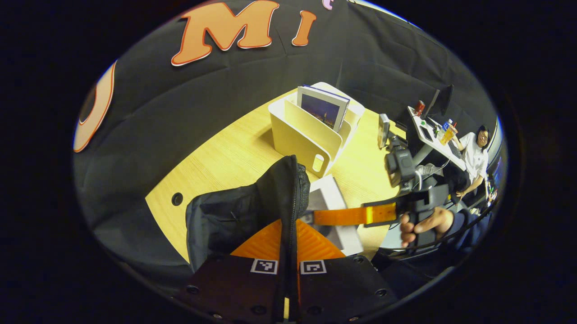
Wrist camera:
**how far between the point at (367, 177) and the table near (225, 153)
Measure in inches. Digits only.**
21.5

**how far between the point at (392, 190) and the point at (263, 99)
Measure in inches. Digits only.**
29.4

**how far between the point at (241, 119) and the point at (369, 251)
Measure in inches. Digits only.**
31.2

